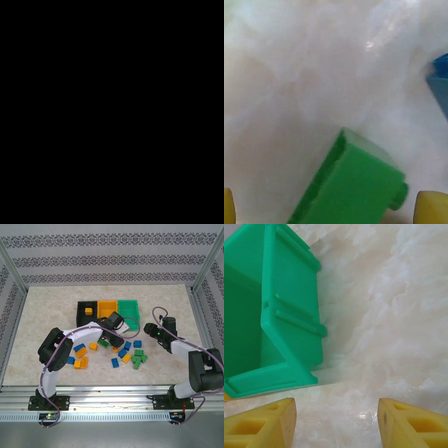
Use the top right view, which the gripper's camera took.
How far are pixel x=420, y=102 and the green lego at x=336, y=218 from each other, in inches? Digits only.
2.1
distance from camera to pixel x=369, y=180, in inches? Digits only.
4.1
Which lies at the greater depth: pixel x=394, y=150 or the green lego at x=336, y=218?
pixel x=394, y=150
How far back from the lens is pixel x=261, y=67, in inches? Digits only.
4.9
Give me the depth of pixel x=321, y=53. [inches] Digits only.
4.9
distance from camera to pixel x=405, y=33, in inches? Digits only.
4.9
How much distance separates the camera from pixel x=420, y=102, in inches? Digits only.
5.0
